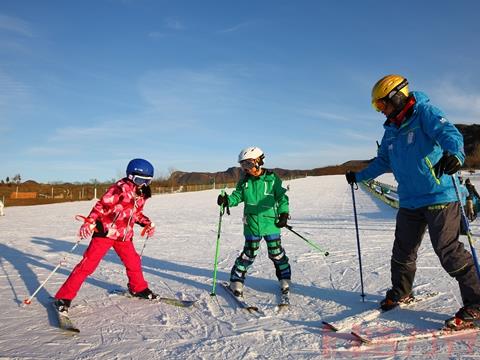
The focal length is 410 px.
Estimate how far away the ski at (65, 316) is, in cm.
379.3
